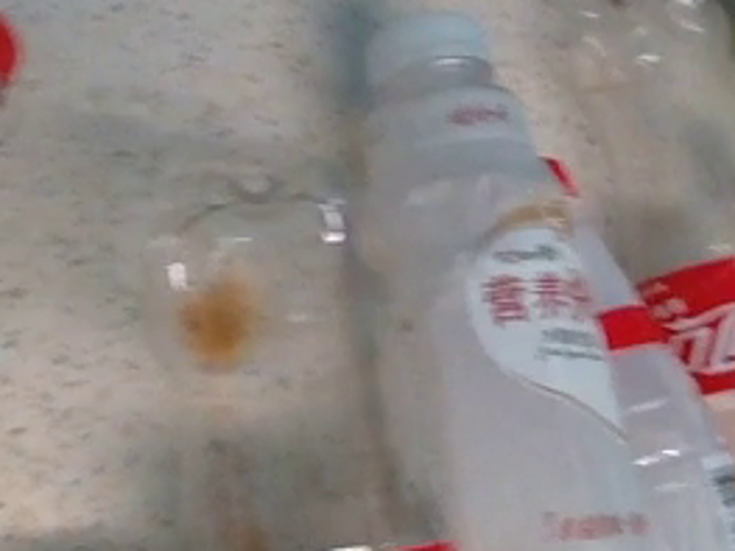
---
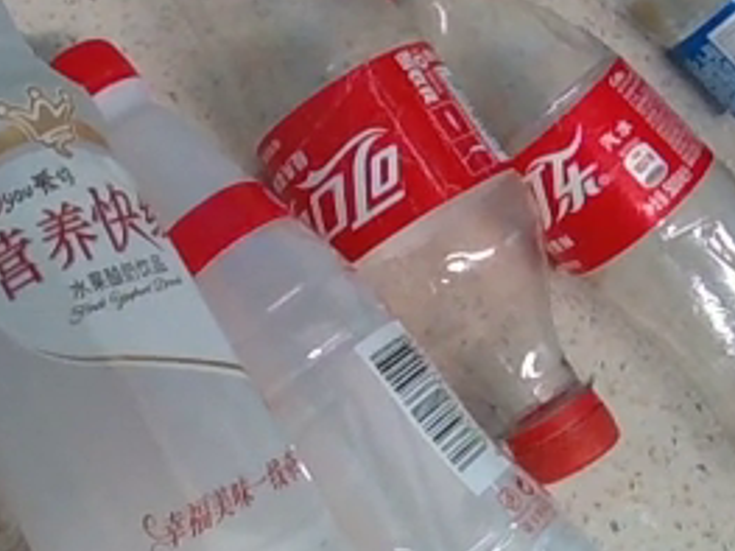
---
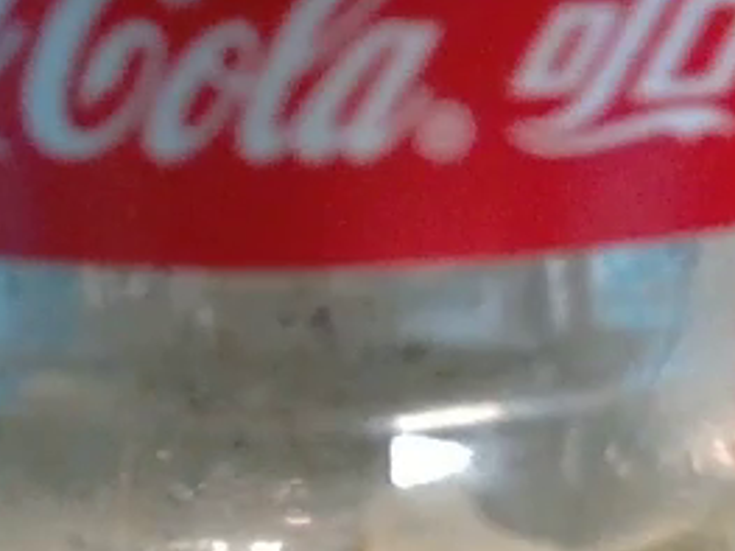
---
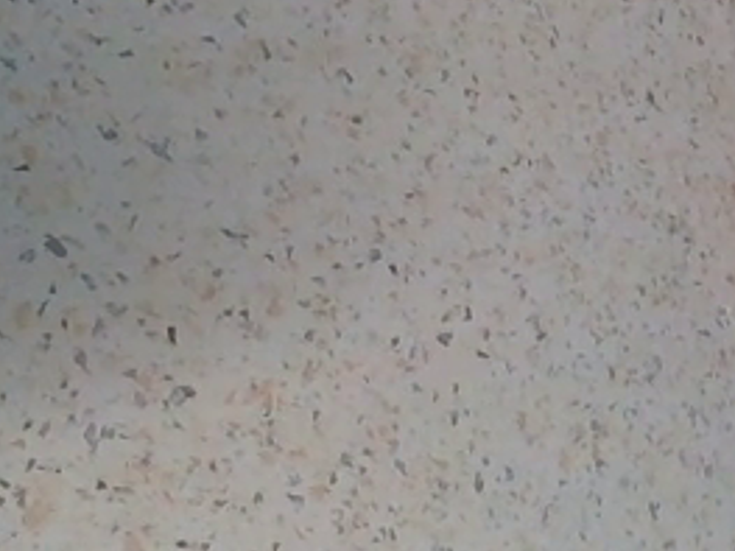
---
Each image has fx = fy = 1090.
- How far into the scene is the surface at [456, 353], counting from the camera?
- About 259 millimetres.
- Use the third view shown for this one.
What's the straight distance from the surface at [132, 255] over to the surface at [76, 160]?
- About 7 millimetres.
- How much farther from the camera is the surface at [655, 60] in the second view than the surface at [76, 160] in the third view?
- 415 millimetres.
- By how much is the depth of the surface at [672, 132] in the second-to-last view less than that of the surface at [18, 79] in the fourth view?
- 127 millimetres.
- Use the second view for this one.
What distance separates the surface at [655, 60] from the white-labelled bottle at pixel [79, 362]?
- About 336 millimetres.
